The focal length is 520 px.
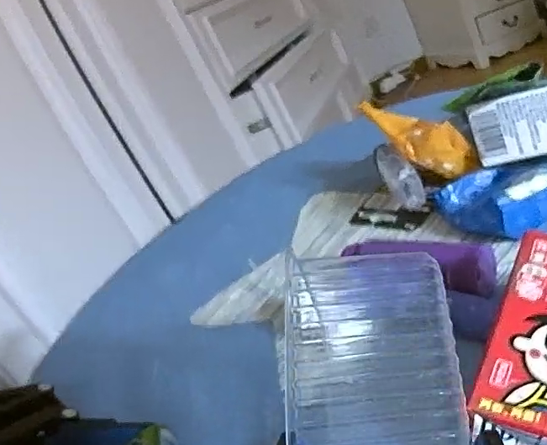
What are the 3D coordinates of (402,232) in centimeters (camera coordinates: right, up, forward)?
(7.6, -0.5, 30.4)

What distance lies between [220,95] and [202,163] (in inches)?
8.86

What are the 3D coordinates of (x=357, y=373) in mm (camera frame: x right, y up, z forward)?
(19, -34, 114)

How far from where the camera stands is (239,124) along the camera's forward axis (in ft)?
4.188

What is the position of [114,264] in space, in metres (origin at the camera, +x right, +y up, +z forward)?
(-0.260, -0.059, 0.824)

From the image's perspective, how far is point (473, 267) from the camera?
0.699 feet

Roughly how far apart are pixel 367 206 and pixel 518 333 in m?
0.212

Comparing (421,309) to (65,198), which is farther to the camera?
(65,198)

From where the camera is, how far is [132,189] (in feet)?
2.971

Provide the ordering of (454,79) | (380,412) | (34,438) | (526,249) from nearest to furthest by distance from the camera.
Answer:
(380,412) → (526,249) → (34,438) → (454,79)

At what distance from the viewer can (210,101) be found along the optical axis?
1.194 meters

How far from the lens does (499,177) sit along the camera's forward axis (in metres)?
0.286

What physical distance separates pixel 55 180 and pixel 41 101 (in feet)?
0.436

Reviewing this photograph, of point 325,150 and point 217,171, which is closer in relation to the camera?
point 325,150

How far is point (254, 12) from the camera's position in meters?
1.533

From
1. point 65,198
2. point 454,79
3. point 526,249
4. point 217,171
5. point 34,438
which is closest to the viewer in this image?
point 526,249

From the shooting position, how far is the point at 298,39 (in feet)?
5.972

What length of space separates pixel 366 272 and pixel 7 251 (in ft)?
2.121

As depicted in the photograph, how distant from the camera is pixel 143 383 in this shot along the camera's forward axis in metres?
0.309

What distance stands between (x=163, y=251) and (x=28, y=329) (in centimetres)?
31.3

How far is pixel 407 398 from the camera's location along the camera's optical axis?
0.108 m

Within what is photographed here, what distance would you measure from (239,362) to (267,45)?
4.705 ft

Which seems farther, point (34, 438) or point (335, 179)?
point (335, 179)
